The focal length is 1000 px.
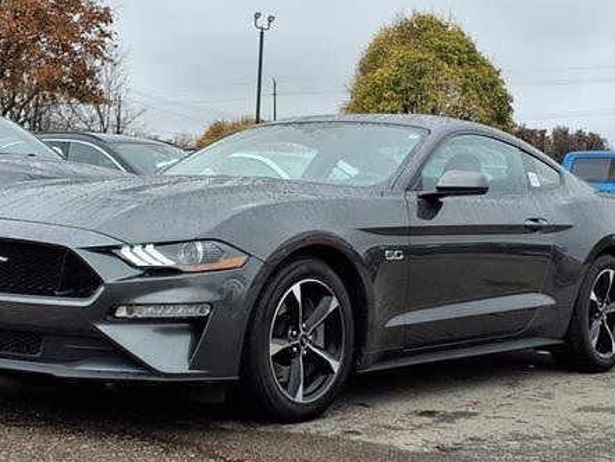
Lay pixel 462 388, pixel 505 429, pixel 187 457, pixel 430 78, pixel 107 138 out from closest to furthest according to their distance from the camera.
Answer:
pixel 187 457
pixel 505 429
pixel 462 388
pixel 107 138
pixel 430 78

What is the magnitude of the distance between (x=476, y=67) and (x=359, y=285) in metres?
27.6

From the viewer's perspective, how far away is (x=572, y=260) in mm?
5936

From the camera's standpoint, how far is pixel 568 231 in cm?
596

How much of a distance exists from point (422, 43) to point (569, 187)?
2610cm

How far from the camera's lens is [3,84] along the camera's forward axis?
2788 cm

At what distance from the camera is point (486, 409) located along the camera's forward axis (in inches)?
194

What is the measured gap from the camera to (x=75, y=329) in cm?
385

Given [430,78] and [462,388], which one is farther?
[430,78]

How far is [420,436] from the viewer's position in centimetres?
429

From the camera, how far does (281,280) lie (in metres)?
4.17

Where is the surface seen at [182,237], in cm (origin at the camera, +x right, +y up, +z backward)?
(-49, -2, -396)

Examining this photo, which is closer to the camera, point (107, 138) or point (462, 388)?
point (462, 388)

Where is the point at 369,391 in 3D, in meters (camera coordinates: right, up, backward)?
(0.32, -0.84, -5.24)

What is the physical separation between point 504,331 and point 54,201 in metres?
2.56

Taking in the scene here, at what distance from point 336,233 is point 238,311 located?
0.68m

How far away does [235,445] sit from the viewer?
3932mm

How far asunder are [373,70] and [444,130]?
96.2 ft

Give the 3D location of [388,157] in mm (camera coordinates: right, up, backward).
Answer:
(416, 374, -5149)

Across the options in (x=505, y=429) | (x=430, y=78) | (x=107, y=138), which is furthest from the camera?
(x=430, y=78)

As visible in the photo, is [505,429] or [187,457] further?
[505,429]

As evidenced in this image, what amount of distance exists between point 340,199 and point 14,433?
176 cm

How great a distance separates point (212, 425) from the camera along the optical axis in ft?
14.0
